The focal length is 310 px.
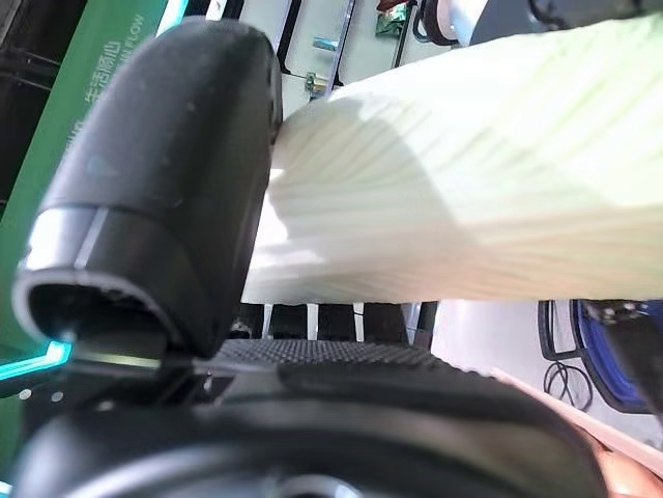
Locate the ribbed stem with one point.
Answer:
(465, 176)

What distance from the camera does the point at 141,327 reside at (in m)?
0.055
